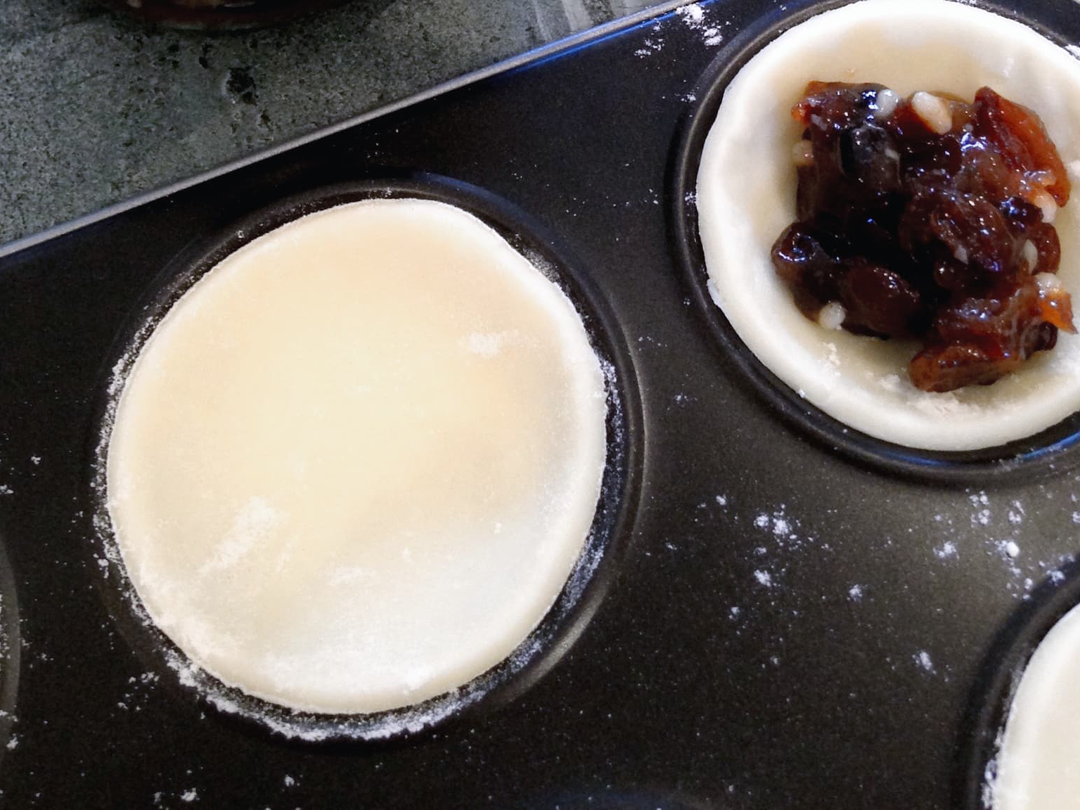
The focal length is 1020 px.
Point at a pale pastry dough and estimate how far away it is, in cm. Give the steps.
Position in the image: (358, 458)
Endpoints: (202, 666), (513, 251)
Size in pixels = √((513 - 202)² + (666 - 251)²) = 519 px
True size ≈ 6.5 cm
Distance from the camera = focal length × true size / size in pixels = 1020 × 6.5 / 519 = 12.8 cm
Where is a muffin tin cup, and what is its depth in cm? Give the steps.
Position in the image: (579, 575)
Endpoints: (260, 727), (528, 216)
Size in pixels = √((528 - 260)² + (727 - 216)²) = 577 px
True size ≈ 7.2 cm
Distance from the camera = focal length × true size / size in pixels = 1020 × 7.2 / 577 = 12.7 cm
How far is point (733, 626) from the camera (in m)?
0.124
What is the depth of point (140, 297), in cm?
13.3
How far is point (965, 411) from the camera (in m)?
0.130
